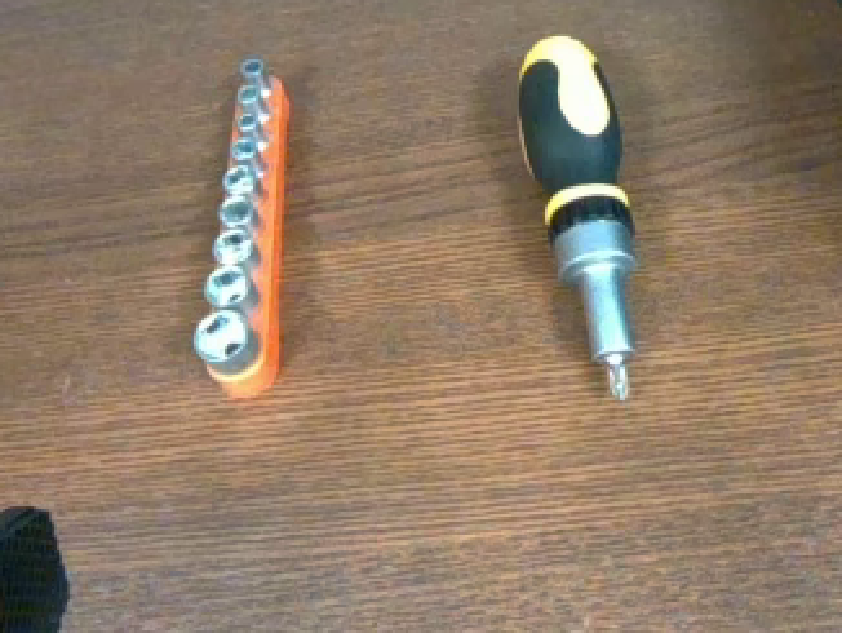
Checking alignment with the yellow-and-black screwdriver at (x=566, y=107): does the arm go left or right?
right

Could you estimate how far the yellow-and-black screwdriver at (x=566, y=107) is from the camera? Report lengths in meters.
0.248

